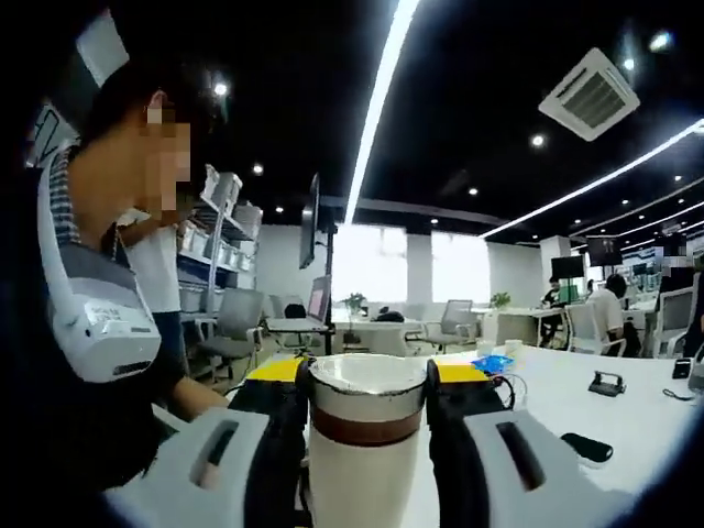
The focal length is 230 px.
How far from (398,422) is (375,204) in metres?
4.239

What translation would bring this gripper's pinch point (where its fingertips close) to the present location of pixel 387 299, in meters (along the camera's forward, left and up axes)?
(4.545, -0.503, -0.769)

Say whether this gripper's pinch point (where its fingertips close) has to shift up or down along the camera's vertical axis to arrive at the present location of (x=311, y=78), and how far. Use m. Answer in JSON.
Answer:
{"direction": "up", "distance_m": 1.848}

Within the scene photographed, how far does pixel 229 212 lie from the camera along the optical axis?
2303 millimetres

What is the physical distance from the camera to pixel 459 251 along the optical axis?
5.116 metres

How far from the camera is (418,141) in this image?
264.4 centimetres

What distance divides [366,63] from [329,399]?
2392 mm

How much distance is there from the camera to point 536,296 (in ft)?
15.336

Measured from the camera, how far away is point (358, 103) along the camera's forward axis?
2107 mm

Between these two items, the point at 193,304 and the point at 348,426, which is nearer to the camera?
the point at 348,426

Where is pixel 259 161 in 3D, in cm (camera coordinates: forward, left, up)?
(305.3, 157.0, 149.1)

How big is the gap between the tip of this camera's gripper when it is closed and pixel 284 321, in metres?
1.034

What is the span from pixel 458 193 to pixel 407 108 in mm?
2099

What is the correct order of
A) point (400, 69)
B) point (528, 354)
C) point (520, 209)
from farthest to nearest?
point (520, 209), point (400, 69), point (528, 354)

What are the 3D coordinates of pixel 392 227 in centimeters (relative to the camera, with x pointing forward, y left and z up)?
(507.6, -65.4, 71.1)

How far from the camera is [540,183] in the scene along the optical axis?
9.686ft

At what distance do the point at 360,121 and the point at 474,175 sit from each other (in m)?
1.990

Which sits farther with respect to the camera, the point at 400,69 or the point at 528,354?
the point at 400,69

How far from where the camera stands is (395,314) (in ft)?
7.834

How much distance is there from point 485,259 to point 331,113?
4.704 metres

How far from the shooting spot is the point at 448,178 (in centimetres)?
339.1

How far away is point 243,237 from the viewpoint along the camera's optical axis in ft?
9.410

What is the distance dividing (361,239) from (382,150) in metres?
2.339

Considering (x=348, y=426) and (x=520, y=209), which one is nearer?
(x=348, y=426)

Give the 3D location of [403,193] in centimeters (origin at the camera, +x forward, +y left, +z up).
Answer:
(396.0, -71.9, 117.5)

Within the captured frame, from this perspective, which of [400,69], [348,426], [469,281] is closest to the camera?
[348,426]

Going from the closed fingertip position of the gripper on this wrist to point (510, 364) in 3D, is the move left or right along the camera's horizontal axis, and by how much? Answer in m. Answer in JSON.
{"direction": "right", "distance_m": 0.458}
